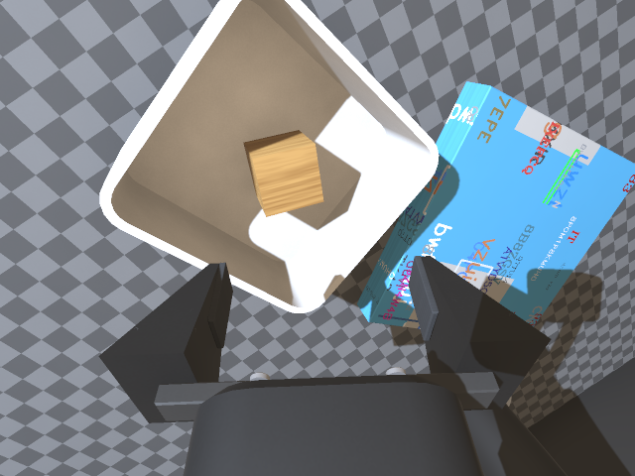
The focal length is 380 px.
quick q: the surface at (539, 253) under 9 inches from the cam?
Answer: No
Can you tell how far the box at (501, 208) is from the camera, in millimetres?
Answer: Approx. 275 millimetres
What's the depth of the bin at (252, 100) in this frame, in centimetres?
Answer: Approx. 21.1 centimetres
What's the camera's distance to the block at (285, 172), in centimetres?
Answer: Approx. 20.0 centimetres
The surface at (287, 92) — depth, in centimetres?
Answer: Approx. 21.5 centimetres
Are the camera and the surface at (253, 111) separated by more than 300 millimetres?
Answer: No
